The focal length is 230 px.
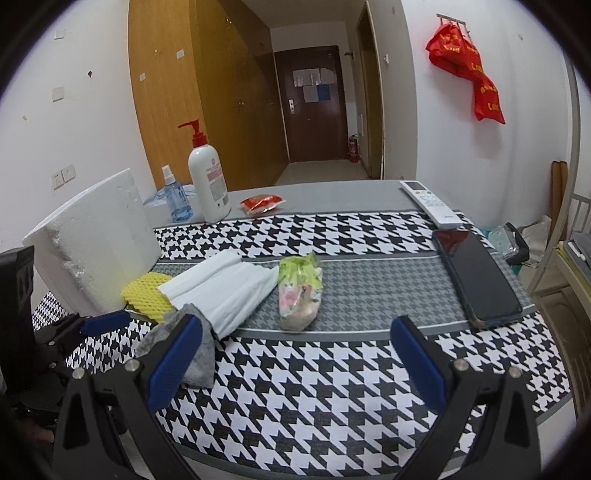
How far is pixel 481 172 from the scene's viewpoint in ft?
3.296

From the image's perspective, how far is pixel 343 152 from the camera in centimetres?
354.5

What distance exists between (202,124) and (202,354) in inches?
58.58

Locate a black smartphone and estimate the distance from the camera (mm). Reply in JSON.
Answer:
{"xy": [477, 277], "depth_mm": 195}

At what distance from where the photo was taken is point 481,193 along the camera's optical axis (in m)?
1.082

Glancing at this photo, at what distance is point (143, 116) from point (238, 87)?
3.021 ft

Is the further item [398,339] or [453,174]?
[453,174]

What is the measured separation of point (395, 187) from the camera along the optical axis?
1.467 ft

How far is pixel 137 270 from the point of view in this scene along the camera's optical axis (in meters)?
0.280

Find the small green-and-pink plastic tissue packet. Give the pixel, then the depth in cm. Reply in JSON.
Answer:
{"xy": [299, 295], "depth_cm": 19.6}

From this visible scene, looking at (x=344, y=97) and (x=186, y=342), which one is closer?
(x=186, y=342)

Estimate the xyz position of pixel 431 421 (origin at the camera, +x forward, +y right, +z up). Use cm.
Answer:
(10.7, 9.9, -12.4)

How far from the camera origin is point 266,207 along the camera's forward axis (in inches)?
15.61

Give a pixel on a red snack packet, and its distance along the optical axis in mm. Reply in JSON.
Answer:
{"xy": [260, 203], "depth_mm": 394}

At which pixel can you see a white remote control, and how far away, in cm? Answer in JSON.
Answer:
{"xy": [430, 203], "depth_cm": 32.7}

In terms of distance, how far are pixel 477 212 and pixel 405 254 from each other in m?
1.439

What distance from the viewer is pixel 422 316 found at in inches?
7.40

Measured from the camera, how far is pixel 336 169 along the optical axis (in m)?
3.180

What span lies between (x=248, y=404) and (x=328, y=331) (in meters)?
0.096

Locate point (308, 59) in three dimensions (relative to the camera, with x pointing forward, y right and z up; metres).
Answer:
(2.646, 0.193, 3.062)

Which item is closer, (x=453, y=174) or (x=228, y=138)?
(x=453, y=174)

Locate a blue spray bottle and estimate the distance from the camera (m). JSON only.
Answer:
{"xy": [176, 199], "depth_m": 0.429}
